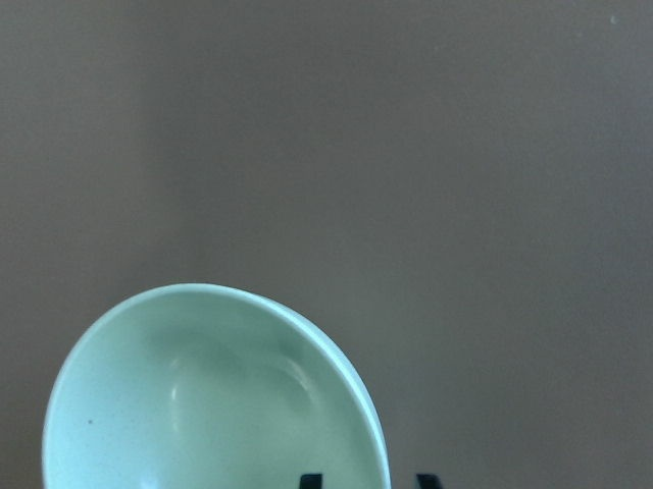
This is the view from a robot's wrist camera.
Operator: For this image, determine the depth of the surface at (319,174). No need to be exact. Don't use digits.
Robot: twenty-one centimetres
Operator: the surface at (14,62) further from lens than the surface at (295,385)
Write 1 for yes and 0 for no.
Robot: 1
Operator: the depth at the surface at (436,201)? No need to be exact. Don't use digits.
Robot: nineteen centimetres
